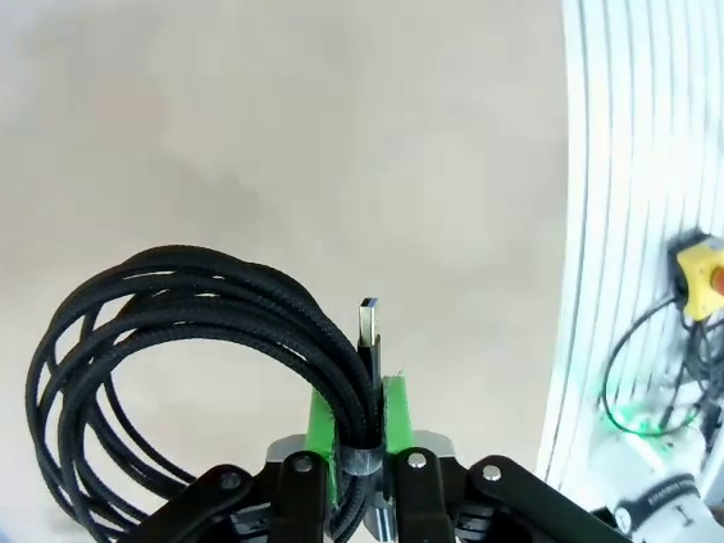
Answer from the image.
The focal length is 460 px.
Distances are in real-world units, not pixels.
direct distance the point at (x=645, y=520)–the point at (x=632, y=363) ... 213 mm
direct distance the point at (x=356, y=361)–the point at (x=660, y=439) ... 601 mm
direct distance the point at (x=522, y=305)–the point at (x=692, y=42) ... 385 mm
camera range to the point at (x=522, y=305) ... 306 mm
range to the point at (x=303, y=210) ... 263 mm
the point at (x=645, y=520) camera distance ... 454 mm
